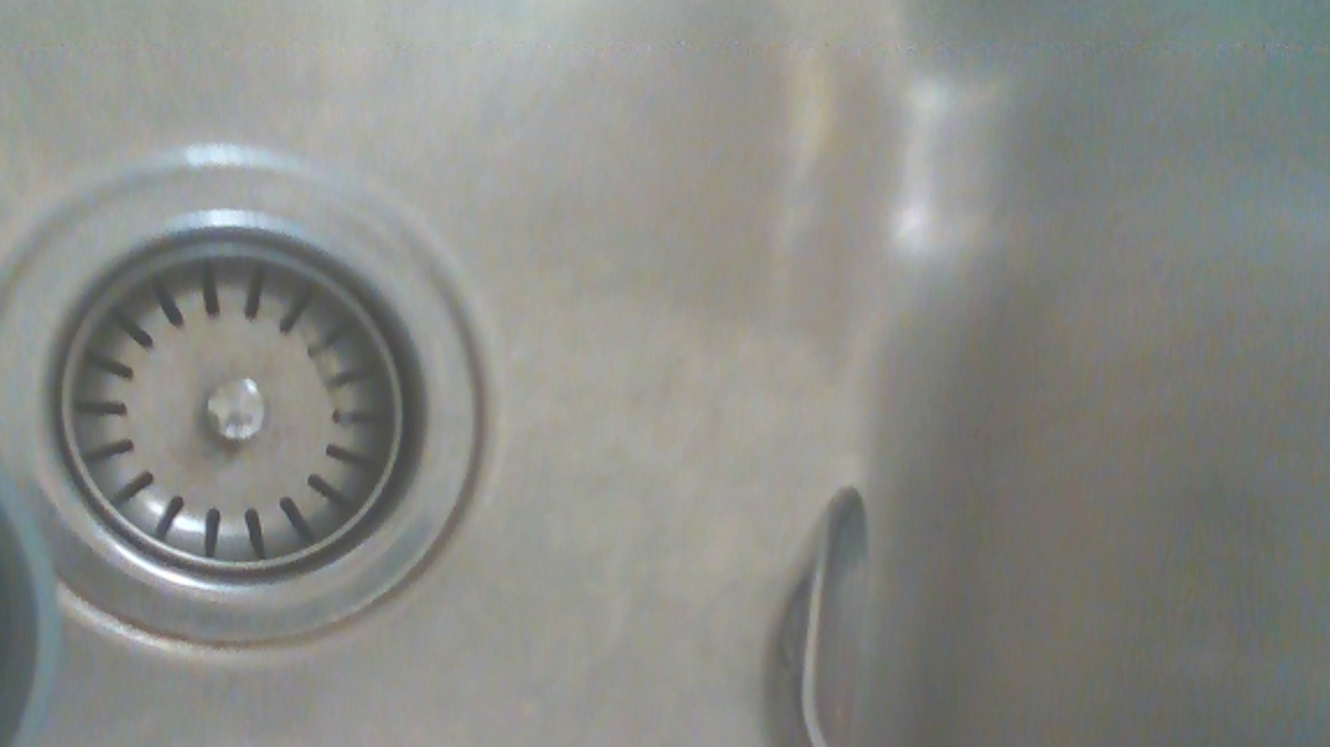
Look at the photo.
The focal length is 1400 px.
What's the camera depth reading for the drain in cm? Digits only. 33.7
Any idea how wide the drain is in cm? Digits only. 11.0
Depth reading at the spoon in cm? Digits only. 36.3
